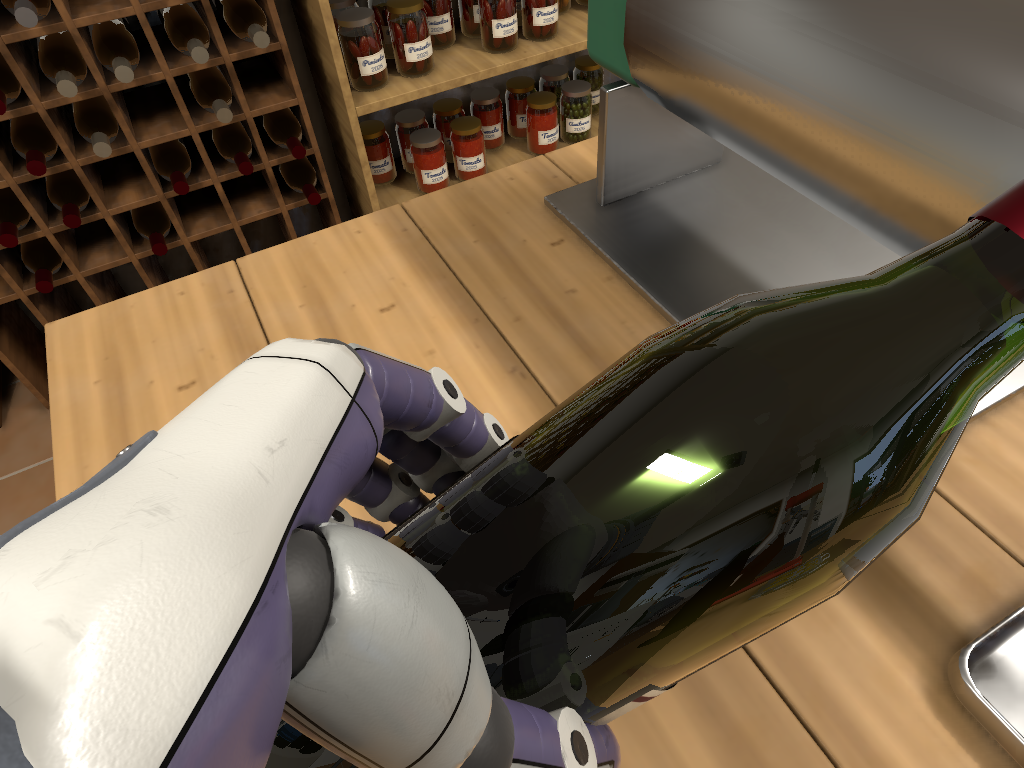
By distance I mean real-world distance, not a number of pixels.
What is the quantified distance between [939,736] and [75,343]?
21.46 inches

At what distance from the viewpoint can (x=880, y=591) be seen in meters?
0.31

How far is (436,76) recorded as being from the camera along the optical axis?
1.52 m

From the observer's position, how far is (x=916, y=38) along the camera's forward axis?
25.8 centimetres

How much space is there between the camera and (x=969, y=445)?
0.36 metres

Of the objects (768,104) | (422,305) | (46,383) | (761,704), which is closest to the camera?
(761,704)

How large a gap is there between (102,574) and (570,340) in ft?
1.22

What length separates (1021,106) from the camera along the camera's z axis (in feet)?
0.76

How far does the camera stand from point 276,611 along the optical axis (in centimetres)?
8.2

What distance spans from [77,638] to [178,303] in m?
0.47

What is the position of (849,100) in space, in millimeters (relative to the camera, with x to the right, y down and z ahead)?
(145, -122, 280)

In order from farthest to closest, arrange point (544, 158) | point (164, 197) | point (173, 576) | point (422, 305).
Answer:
1. point (164, 197)
2. point (544, 158)
3. point (422, 305)
4. point (173, 576)

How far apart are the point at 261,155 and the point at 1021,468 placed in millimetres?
1476

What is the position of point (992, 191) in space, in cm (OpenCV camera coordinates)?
(17.8, -7.1, 24.1)

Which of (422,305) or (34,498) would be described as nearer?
(422,305)

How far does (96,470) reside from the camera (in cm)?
38.1

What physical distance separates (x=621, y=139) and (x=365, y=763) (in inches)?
17.94

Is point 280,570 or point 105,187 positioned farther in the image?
point 105,187

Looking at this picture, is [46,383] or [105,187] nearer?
[105,187]

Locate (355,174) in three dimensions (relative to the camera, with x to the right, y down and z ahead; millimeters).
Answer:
(-395, -529, 1640)

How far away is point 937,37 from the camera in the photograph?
0.25 m

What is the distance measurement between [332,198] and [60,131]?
0.55 m

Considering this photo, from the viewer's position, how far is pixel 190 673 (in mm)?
70
